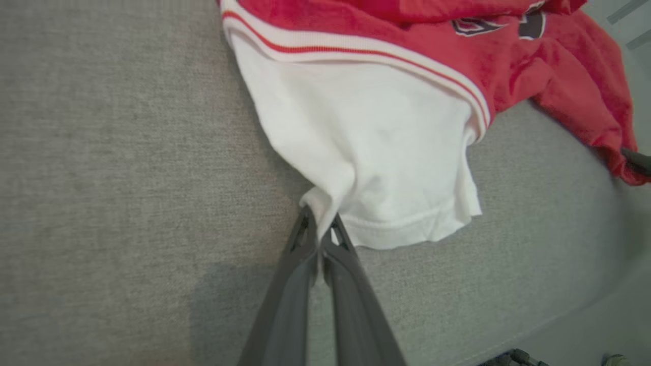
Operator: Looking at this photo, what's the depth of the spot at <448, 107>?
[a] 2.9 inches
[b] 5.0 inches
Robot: [b] 5.0 inches
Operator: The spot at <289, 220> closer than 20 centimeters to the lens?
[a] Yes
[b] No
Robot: [a] Yes
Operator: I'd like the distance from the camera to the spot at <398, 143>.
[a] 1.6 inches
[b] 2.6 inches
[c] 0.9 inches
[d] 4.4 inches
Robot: [d] 4.4 inches
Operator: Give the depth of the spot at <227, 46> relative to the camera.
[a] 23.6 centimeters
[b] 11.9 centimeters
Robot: [b] 11.9 centimeters
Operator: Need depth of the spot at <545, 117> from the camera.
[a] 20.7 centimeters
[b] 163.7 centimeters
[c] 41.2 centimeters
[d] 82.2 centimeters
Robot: [a] 20.7 centimeters
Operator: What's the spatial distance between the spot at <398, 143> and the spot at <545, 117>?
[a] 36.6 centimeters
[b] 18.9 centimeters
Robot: [b] 18.9 centimeters
